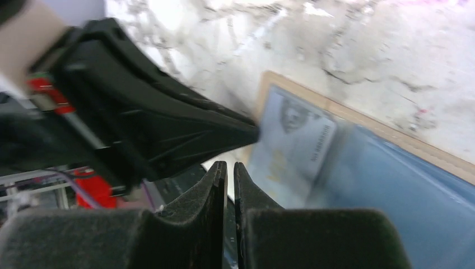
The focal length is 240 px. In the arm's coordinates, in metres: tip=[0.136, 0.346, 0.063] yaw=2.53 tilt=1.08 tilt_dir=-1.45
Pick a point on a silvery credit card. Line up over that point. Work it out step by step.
Silvery credit card: pixel (297, 127)
Spot straight below the gripper: (281, 155)
Offset right in the picture: about 0.014 m
Offset up in the picture: about 0.021 m
Picture right, in the arm's axes = (cos(yaw), sin(yaw)) = (cos(2.53), sin(2.53)) = (-0.819, 0.574)
Picture up, in the arm's axes = (-sin(yaw), cos(yaw)) = (-0.574, -0.819)
Move = offset right * picture right + offset up * picture up = 0.014 * (-0.819, 0.574) + 0.021 * (-0.574, -0.819) = (-0.024, -0.009) m
New position = tip + move = (0.136, 0.346) + (-0.024, -0.009) = (0.112, 0.337) m
Distance to move = sqrt((-0.024)^2 + (-0.009)^2) = 0.026 m
Lined up to begin with (within 0.02 m)? 0.026 >= 0.02, so no
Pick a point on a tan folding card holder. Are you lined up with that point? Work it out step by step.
Tan folding card holder: pixel (436, 156)
Spot straight below the gripper: (281, 155)
Offset right in the picture: about 0.089 m
Offset up in the picture: about 0.015 m
Picture right, in the arm's axes = (cos(yaw), sin(yaw)) = (cos(2.53), sin(2.53)) = (-0.819, 0.574)
Picture up, in the arm's axes = (-sin(yaw), cos(yaw)) = (-0.574, -0.819)
Move = offset right * picture right + offset up * picture up = 0.089 * (-0.819, 0.574) + 0.015 * (-0.574, -0.819) = (-0.082, 0.039) m
New position = tip + move = (0.136, 0.346) + (-0.082, 0.039) = (0.054, 0.385) m
Distance to move = sqrt((-0.082)^2 + 0.039^2) = 0.091 m
Lined up (within 0.02 m)? 0.091 >= 0.02, so no
